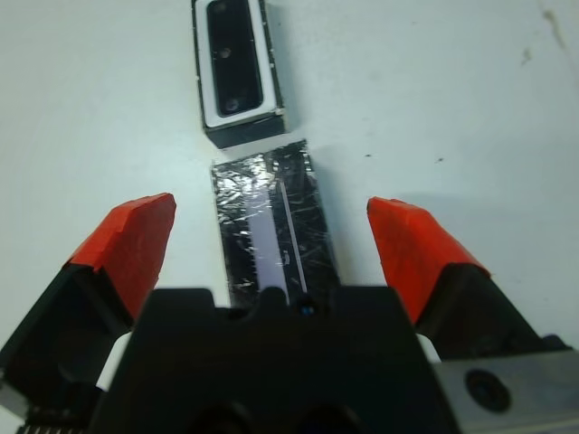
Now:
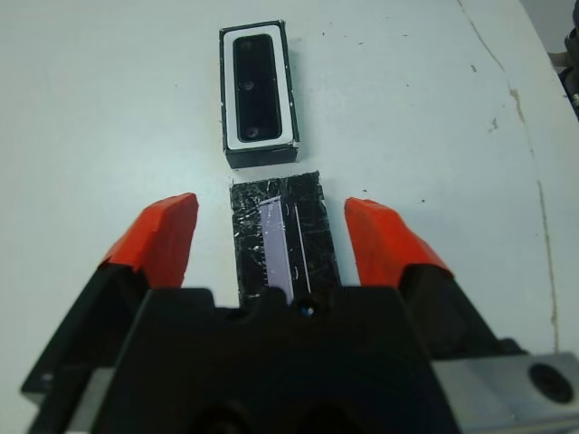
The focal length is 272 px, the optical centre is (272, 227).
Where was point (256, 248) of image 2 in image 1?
[242, 233]
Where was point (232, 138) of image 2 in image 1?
[211, 115]
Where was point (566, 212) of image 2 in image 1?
out of view
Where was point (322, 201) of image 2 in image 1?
[311, 173]
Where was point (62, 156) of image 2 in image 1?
[59, 158]
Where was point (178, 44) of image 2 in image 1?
[157, 22]
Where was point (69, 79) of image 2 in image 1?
[59, 79]
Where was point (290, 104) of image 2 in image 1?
[271, 66]
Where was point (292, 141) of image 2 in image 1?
[275, 108]
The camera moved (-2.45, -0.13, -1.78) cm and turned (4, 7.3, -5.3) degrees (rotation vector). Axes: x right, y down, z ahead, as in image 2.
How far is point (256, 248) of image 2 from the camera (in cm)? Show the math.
In image 1: (242, 233)
Lens distortion: small
Without the rotation = (242, 233) rotated by (-4, -7.3, 5.3) degrees = (205, 248)
Disparity in x = 205 - 256 = -51 px
Pixels from centre = 205 - 272 = -67 px
Depth = (focal length * move right - pixels from centre * move ahead) / disparity = (272 * (-2.45) - (-67) * (-1.78)) / (-51) = (-666.4 - 119.26) / (-51) = -785.66 / (-51) = 15.4 cm
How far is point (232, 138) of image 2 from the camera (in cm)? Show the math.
In image 1: (211, 115)
Lens distortion: small
Without the rotation = (211, 115) rotated by (-4, -7.3, 5.3) degrees = (186, 126)
Disparity in x = 186 - 232 = -46 px
Pixels from centre = 186 - 272 = -86 px
Depth = (focal length * move right - pixels from centre * move ahead) / disparity = (272 * (-2.45) - (-86) * (-1.78)) / (-46) = (-666.4 - 153.08) / (-46) = -819.48 / (-46) = 17.8 cm
